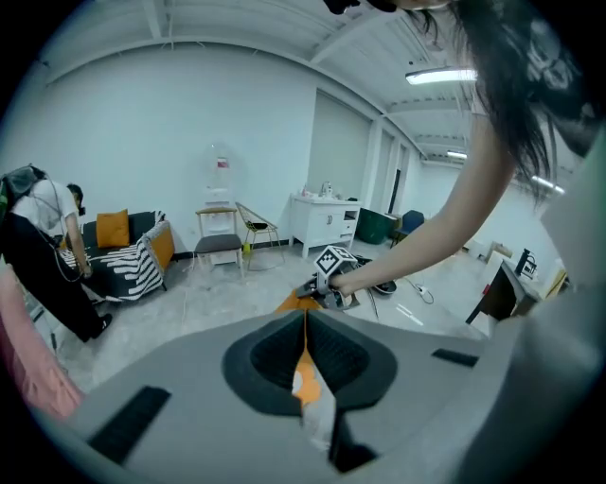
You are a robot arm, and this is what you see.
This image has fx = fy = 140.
> Say the depth of the spot at pixel (316, 154).
~1.91 m
> Checking: how far is the spot at pixel (256, 197) from my camera right now?
~1.68 m
> Which is farther away in this picture, the spot at pixel (387, 201) or the spot at pixel (244, 232)?
the spot at pixel (387, 201)
